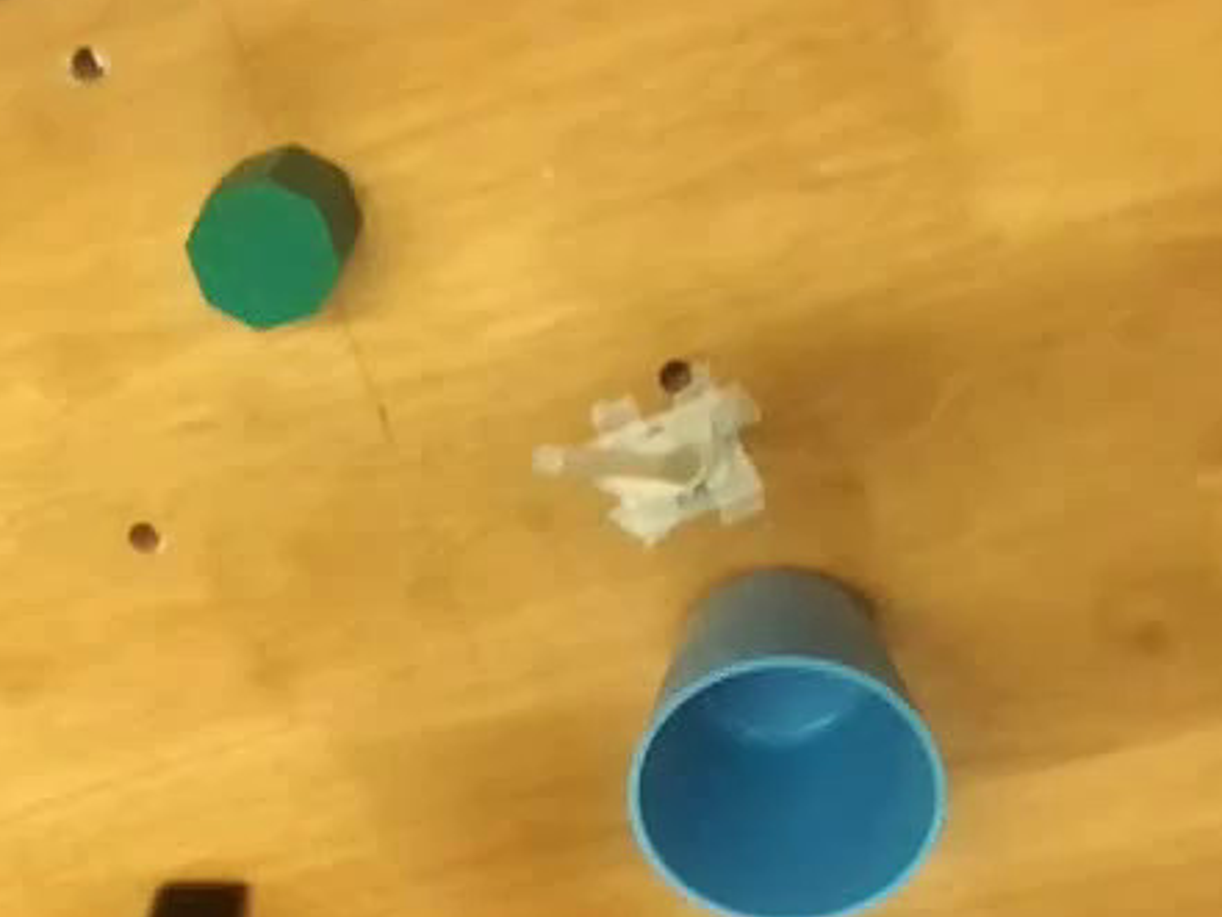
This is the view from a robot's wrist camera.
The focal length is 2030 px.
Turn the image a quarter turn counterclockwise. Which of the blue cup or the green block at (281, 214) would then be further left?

the green block

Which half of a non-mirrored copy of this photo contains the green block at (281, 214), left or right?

left

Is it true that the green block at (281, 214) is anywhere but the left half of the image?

no

